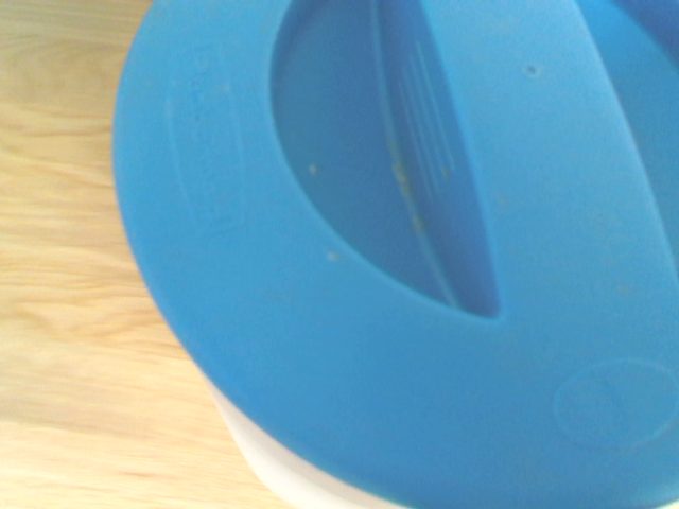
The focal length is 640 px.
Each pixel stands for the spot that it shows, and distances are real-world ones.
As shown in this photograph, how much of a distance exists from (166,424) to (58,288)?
10.7cm

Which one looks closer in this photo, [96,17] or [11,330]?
[11,330]

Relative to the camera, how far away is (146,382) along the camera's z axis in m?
0.392

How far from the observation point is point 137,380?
0.392 meters

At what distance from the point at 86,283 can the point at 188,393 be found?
9.4 cm

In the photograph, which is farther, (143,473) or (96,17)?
(96,17)

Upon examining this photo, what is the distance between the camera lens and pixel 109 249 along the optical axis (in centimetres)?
40.7

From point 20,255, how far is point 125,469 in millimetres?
146

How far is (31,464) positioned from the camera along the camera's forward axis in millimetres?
376

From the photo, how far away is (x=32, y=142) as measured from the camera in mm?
419

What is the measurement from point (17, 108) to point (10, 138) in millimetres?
21

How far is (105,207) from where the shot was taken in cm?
41.3

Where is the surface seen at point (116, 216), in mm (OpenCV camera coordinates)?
(-143, -20, 412)

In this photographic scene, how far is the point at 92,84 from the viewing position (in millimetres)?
429

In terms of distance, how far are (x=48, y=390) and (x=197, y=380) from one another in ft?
0.286

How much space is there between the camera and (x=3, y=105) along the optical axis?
0.423m

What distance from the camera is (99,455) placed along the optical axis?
381mm

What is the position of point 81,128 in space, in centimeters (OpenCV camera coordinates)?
(-16.9, -7.8, 42.2)

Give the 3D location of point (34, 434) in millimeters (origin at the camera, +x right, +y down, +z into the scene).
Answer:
(-179, 109, 380)

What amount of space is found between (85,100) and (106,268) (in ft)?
0.376
